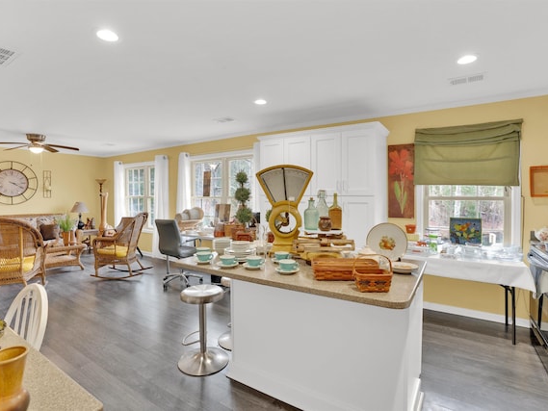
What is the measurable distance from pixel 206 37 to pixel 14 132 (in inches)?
191

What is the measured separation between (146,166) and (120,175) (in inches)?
37.1

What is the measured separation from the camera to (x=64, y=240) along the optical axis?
5.95m

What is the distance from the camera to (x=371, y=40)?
225 cm

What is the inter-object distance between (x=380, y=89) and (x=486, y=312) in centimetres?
275

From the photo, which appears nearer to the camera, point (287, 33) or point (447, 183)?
point (287, 33)

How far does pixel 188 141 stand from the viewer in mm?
6149

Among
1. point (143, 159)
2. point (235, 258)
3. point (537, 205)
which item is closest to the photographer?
point (235, 258)

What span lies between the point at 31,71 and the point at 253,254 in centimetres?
259

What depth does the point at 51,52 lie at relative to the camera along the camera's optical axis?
2.34m

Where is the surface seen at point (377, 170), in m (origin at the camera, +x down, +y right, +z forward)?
(-0.42, 1.25, 3.77)

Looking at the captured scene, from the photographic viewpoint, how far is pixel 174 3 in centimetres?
180

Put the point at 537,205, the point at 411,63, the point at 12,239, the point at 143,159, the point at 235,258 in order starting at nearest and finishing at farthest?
the point at 235,258 < the point at 411,63 < the point at 537,205 < the point at 12,239 < the point at 143,159

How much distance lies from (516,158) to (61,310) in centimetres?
547

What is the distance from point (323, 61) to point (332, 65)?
136 mm

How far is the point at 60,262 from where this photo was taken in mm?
5469

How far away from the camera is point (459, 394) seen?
7.22 ft

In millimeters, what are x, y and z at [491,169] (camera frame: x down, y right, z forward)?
(-395, 2412, 3490)

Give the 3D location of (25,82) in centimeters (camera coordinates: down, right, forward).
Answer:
(-120, -241, 291)

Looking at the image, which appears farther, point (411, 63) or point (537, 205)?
point (537, 205)

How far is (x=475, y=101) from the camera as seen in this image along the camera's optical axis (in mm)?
3536

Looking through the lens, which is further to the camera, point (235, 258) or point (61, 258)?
point (61, 258)

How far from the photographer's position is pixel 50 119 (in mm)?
4318
